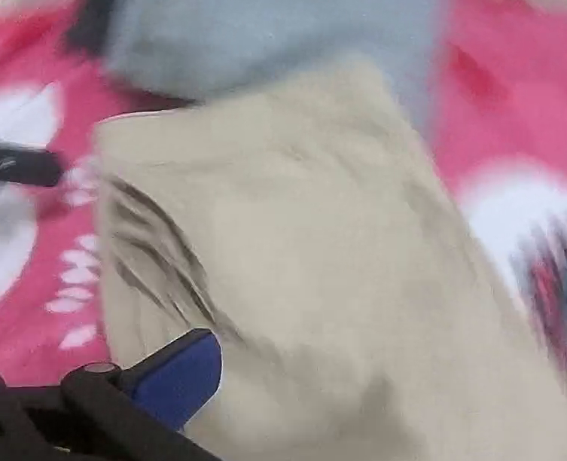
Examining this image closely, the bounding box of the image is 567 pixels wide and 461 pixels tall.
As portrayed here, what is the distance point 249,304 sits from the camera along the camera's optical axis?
31.1 cm

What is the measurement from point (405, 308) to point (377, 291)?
1.9cm

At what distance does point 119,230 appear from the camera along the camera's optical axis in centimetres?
31.8

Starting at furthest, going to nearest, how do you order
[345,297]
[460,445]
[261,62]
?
[261,62], [345,297], [460,445]

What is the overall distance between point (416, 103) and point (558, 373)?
216 mm

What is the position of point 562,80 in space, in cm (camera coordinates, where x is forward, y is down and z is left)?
(45.7, -13.8, -25.3)

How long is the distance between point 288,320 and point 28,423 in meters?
0.237

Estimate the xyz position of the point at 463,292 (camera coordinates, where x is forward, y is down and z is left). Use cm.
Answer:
(31.7, 3.7, -10.5)

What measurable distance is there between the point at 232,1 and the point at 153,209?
0.152 metres

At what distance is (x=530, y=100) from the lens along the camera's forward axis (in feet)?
1.444

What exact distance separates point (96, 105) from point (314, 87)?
160 mm

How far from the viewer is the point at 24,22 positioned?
1.381ft

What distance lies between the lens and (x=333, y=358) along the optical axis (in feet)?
0.971

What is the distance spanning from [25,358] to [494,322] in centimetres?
27.4

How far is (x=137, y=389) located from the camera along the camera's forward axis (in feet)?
0.329

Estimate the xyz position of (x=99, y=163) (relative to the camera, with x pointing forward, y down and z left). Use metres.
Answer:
(0.335, -0.039, 0.115)

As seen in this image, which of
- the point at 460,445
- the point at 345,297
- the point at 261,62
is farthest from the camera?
the point at 261,62

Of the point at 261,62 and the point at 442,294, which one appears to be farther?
the point at 261,62

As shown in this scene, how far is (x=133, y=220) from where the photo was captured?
0.322m

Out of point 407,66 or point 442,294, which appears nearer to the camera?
point 442,294

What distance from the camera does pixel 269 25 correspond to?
0.369 m

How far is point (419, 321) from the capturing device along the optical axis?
30.7cm

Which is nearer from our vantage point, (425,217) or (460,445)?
(460,445)
